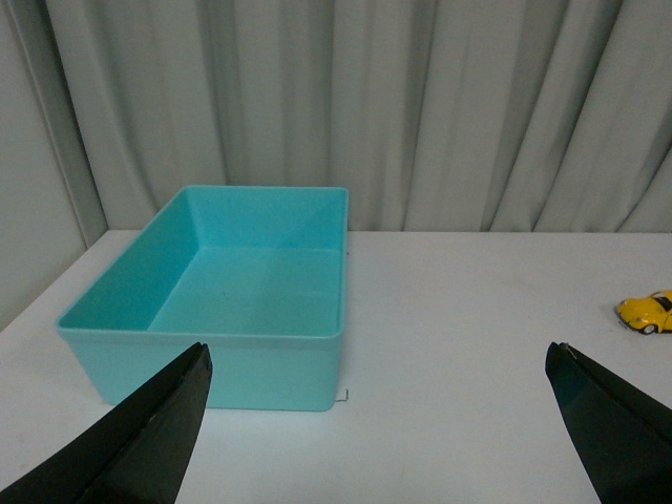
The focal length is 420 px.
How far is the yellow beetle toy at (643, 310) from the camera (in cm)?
47.8
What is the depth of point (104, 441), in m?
0.068
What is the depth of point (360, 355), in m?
0.455
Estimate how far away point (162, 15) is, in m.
0.471
